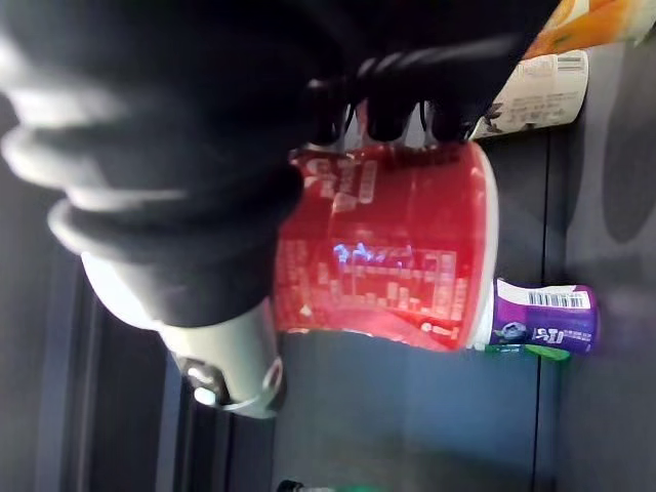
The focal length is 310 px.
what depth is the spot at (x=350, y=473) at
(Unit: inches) 15.7 in
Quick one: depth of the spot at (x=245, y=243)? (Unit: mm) 61 mm
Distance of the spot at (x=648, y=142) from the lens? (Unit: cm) 20.0 cm
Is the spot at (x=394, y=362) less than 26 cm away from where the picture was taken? no
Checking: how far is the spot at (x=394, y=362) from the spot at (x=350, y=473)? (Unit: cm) 15.5 cm
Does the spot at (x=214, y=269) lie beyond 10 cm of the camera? no
